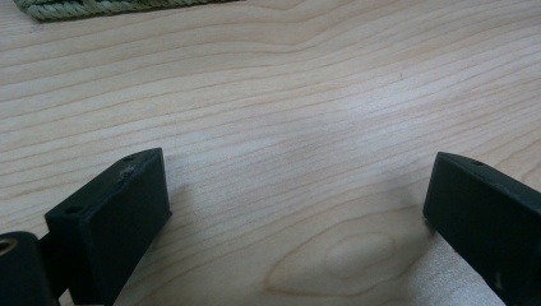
Comparing the spot at x=405, y=47 with the spot at x=356, y=137, the nearer to the camera is the spot at x=356, y=137.
The camera sees the spot at x=214, y=194 at a depth of 10.0 cm.
As the crow flies, the spot at x=214, y=194 to the spot at x=486, y=211 is 8.0 cm.
As for the spot at x=174, y=236 and the spot at x=46, y=60, the farther away is the spot at x=46, y=60.
In the real scene, the spot at x=405, y=47 and the spot at x=517, y=148 are separated by 6.3 cm, point to point.
By my estimate, the spot at x=486, y=211 is 6.7 cm from the camera.
The distance of the spot at x=46, y=60 from the spot at x=356, y=137 is about 14.4 cm.
